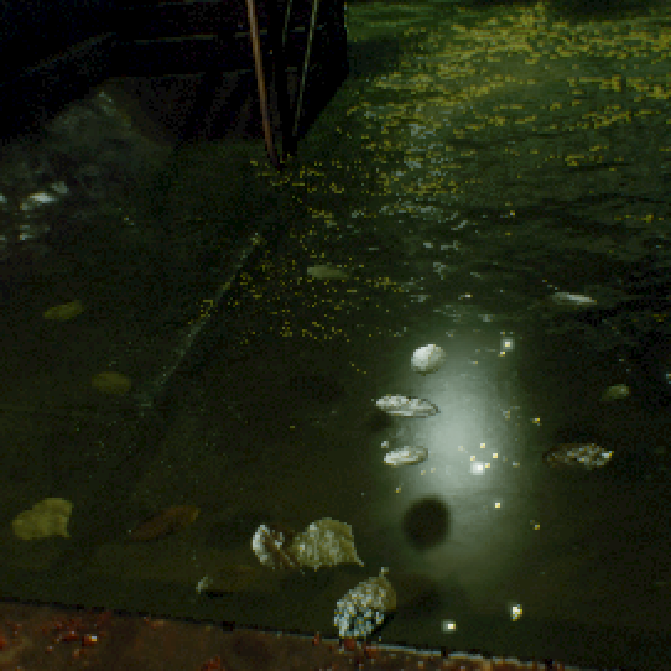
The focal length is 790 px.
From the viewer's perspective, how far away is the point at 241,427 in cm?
239

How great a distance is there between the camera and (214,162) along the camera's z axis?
4086mm

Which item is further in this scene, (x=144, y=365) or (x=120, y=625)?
(x=144, y=365)

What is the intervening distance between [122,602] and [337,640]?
119 centimetres

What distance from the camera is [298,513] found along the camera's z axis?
2.04 metres

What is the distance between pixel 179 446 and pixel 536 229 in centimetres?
190

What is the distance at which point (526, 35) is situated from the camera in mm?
7008

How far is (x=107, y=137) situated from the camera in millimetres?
4112

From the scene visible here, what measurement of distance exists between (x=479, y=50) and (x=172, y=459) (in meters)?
5.46

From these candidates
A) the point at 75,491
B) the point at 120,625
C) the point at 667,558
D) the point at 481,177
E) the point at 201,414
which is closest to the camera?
the point at 120,625

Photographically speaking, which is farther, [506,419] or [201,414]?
[201,414]

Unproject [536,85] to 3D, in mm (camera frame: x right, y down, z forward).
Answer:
(1370, -1724, 5542)

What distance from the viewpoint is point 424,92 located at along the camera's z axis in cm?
567

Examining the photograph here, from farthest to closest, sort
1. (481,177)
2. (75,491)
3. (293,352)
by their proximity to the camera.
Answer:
(481,177) → (293,352) → (75,491)

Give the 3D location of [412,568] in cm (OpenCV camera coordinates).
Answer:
(17, 54, 185)

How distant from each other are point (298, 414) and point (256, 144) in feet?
7.26

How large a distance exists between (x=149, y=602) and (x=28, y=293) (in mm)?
1484

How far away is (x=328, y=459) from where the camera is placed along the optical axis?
222 cm

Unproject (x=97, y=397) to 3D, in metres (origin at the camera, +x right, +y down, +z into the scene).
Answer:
(-0.72, 0.19, 2.35)

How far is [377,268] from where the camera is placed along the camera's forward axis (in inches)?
128

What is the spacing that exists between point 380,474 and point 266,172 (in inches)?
90.2

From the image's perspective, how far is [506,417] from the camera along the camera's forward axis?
2.32m

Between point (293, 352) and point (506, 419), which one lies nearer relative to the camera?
point (506, 419)
